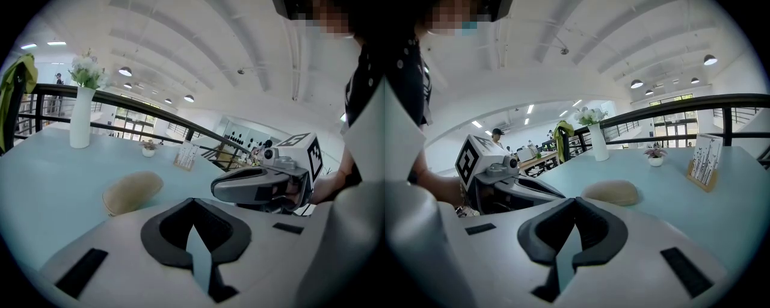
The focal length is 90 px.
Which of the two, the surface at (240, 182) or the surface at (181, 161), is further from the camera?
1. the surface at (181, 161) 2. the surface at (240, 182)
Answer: 1
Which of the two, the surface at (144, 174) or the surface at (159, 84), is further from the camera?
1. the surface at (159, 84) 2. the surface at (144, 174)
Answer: 1
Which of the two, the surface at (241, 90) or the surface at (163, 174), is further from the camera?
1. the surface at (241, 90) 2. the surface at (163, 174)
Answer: 1
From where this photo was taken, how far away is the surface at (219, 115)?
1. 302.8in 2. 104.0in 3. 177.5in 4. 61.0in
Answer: 3
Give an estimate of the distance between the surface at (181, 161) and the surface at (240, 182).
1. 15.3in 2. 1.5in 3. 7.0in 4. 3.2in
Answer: 1
